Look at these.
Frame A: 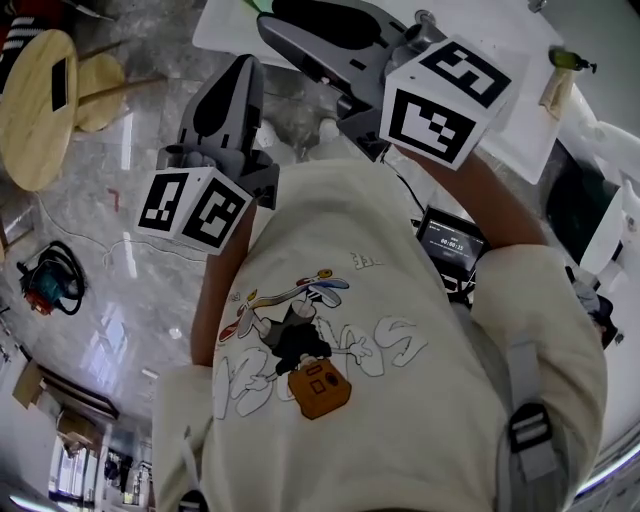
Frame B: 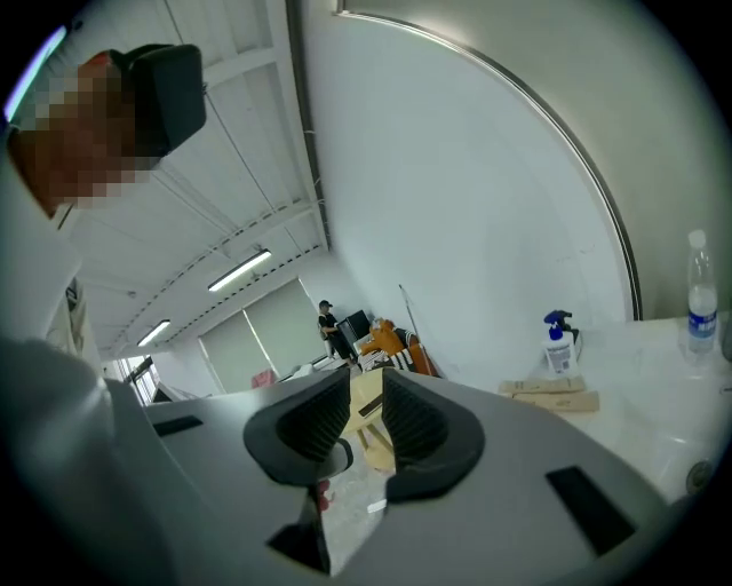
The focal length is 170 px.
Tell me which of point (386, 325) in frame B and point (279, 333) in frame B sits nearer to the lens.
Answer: point (386, 325) in frame B
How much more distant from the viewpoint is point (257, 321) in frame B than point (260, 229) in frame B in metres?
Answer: 1.84 m
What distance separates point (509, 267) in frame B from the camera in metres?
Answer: 0.45 m
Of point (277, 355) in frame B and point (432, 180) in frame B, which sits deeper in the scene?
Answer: point (277, 355) in frame B
